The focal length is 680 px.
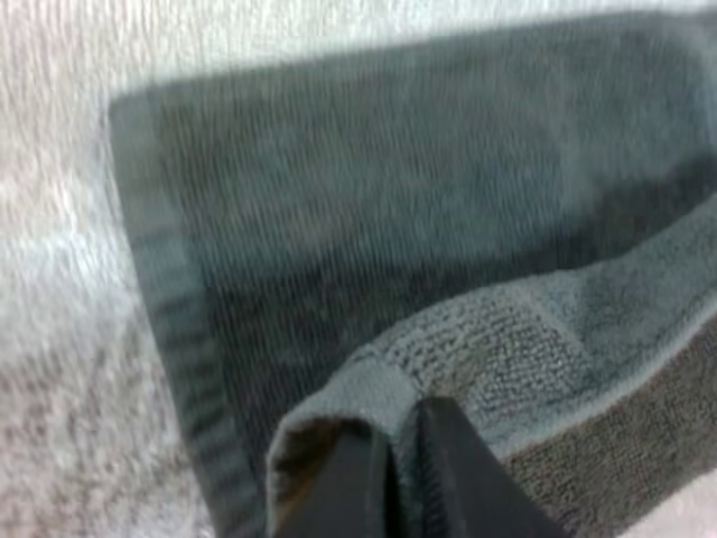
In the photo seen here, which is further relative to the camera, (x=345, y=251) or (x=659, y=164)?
(x=659, y=164)

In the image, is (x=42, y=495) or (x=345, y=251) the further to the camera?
(x=42, y=495)

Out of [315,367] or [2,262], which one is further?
[2,262]

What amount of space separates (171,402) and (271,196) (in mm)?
74

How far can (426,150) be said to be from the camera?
0.452 feet

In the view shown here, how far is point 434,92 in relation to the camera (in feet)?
0.594

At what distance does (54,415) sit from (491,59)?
0.142 meters

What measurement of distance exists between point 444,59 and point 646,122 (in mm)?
66

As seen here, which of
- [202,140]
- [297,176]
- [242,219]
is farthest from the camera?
[202,140]

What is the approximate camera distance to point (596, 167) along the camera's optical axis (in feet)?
0.521

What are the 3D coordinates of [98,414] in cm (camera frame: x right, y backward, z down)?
(-6.6, -16.6, 3.2)

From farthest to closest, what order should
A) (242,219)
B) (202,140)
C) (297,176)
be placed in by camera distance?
(202,140)
(297,176)
(242,219)

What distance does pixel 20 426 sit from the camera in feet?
0.519

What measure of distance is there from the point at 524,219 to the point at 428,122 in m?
0.031

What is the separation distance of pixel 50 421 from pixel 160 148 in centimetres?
7.0

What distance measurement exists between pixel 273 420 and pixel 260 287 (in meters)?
0.024

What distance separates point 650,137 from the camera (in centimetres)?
16.8

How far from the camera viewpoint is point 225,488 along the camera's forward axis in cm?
14.8

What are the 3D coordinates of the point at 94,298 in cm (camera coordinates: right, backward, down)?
(-6.8, -16.7, 0.4)

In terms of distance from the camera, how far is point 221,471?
14.2cm

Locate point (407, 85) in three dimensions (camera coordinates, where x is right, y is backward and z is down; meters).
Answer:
(0.010, -0.195, -0.056)

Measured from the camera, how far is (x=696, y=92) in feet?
0.580

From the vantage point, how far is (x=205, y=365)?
0.382ft
